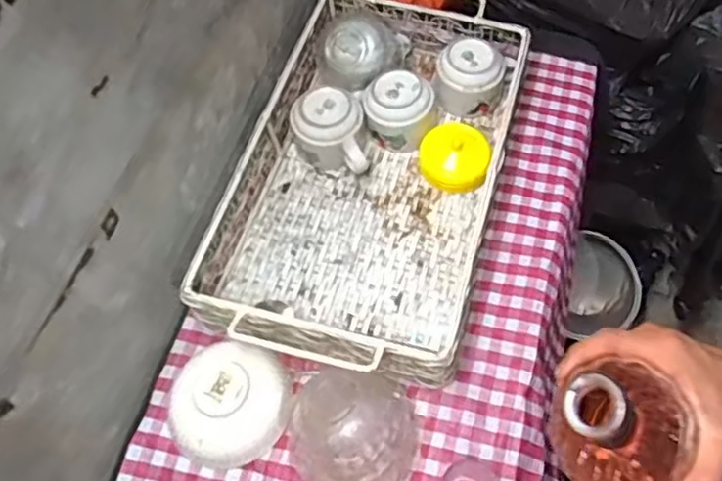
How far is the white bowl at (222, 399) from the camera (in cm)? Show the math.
Opposite edges: (227, 340), (227, 472)
Physical size ≈ 11.7 cm
Apparent size = 472 − 340 = 132 px
Focal length ≈ 670 px
Depth = focal length × physical size ÷ apparent size = 670 × 11.7 ÷ 132 = 59.4 cm
